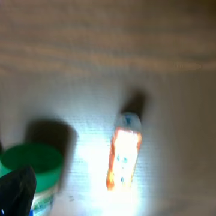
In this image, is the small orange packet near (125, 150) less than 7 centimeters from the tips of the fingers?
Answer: no
